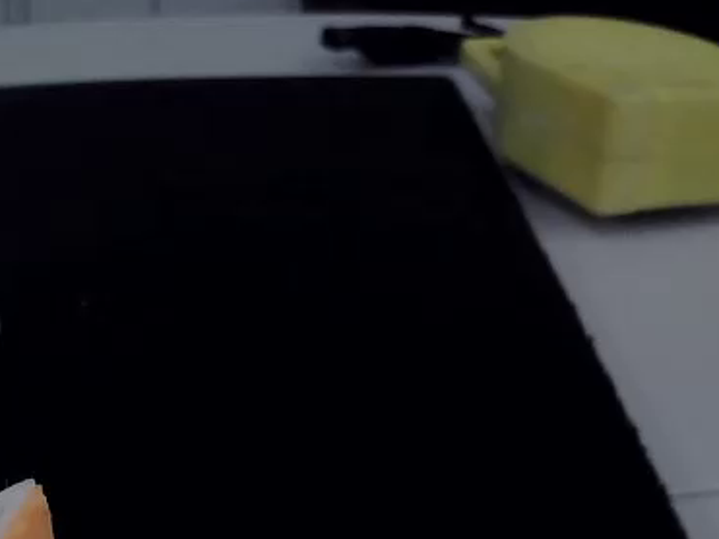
point 640,415-point 702,53 closer to camera	point 640,415
point 233,49 or point 576,39 nearer camera	point 576,39
sensor-to-point 537,140 distance (centimeters)	68
Euclidean distance point 702,53 to point 39,0 (centimeters)	322
